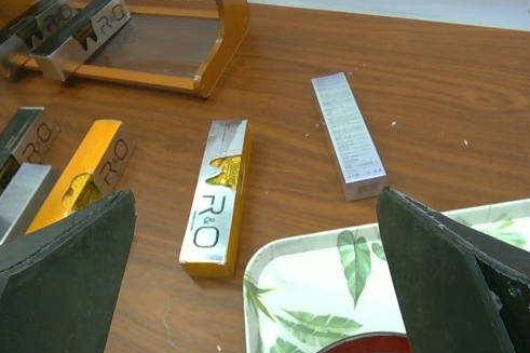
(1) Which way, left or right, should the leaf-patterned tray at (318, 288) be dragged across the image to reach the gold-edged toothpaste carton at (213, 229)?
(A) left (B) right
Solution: A
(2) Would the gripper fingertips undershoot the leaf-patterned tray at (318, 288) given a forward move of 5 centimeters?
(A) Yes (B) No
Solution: A
